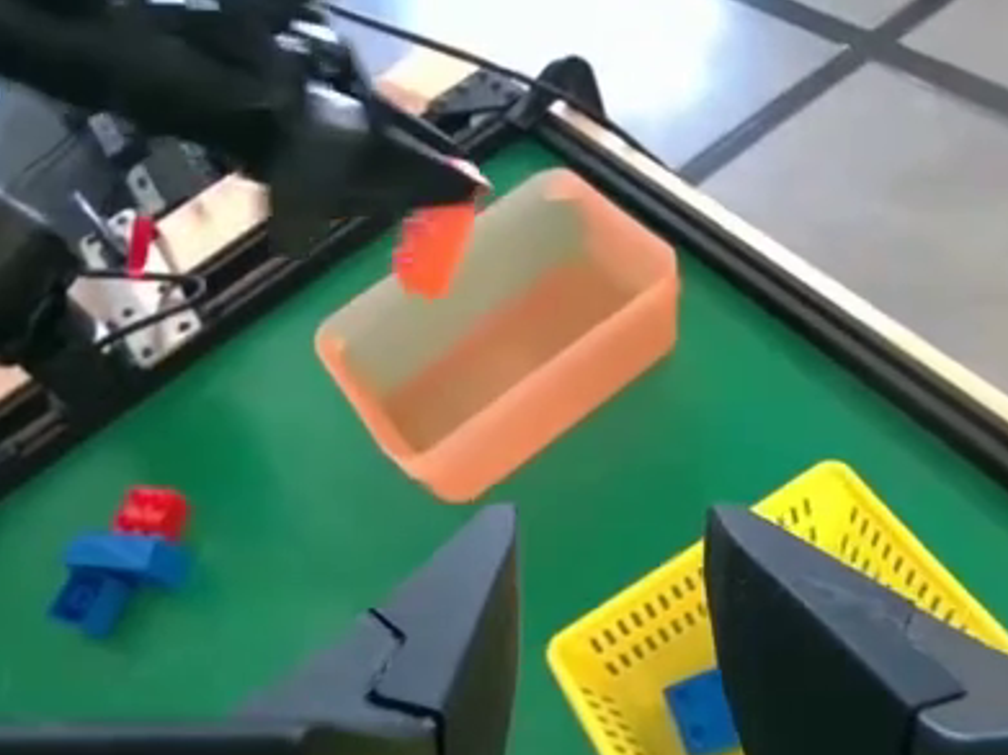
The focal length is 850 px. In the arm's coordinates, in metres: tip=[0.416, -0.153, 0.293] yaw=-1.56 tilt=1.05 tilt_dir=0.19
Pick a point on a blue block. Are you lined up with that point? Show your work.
Blue block: pixel (697, 699)
Going straight down, the gripper lands: below the image
Offset right in the image ~ -0.026 m
Offset up in the image ~ 0.071 m
Image right, in the arm's axes = (cos(yaw), sin(yaw)) = (cos(-1.56), sin(-1.56)) = (0.011, -1.000)
Image up, in the arm's axes = (-sin(yaw), cos(yaw)) = (1.000, 0.011)
Move = offset right * image right + offset up * image up = -0.026 * (0.011, -1.000) + 0.071 * (1.000, 0.011) = (0.071, 0.027) m
Target = tip + move = (0.416, -0.153) + (0.071, 0.027) = (0.487, -0.126) m
Length of the move = sqrt(0.071**2 + 0.027**2) = 0.076 m
Lined up (within 0.02 m)? 0.076 >= 0.02, so no
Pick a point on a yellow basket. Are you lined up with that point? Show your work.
Yellow basket: pixel (635, 648)
Going straight down, the gripper lands: below the image
Offset right in the image ~ -0.052 m
Offset up in the image ~ 0.098 m
Image right, in the arm's axes = (cos(yaw), sin(yaw)) = (cos(-1.56), sin(-1.56)) = (0.011, -1.000)
Image up, in the arm's axes = (-sin(yaw), cos(yaw)) = (1.000, 0.011)
Move = offset right * image right + offset up * image up = -0.052 * (0.011, -1.000) + 0.098 * (1.000, 0.011) = (0.097, 0.053) m
Target = tip + move = (0.416, -0.153) + (0.097, 0.053) = (0.513, -0.100) m
Length of the move = sqrt(0.097**2 + 0.053**2) = 0.111 m
Lined up (within 0.02 m)? 0.111 >= 0.02, so no
